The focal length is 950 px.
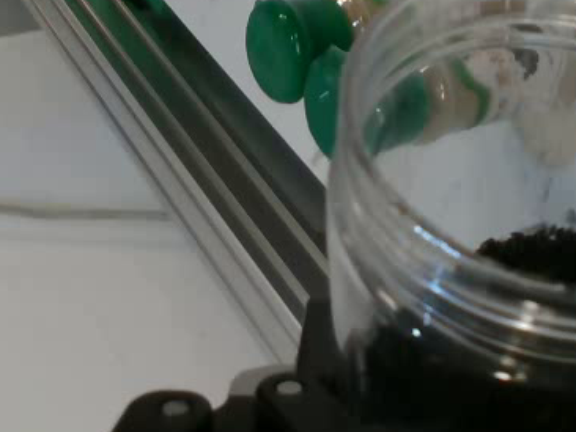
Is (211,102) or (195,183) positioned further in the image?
(211,102)

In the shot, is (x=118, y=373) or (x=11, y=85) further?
(x=11, y=85)

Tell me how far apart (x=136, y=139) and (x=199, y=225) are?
0.355 ft

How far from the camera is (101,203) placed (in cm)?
74.3

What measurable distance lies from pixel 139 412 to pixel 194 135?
57.4cm

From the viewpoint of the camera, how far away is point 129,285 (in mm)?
693

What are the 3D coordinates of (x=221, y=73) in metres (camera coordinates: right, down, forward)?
(-0.057, -0.122, 0.803)

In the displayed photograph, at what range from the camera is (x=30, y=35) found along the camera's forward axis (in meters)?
0.879

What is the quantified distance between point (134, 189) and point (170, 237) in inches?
2.26

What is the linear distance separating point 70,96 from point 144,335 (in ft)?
0.862

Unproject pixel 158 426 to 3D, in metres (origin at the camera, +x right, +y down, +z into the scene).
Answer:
(-0.018, 0.029, 0.134)

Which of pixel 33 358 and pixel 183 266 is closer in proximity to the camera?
pixel 33 358

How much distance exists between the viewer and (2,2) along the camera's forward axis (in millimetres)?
908

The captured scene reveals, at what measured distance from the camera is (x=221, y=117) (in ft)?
2.392

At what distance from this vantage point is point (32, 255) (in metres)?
0.700

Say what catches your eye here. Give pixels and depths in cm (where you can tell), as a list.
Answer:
- clear open jar (564, 192)
- metal rail (156, 146): 71.4 cm

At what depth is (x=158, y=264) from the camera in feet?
2.326

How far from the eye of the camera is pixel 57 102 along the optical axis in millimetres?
817
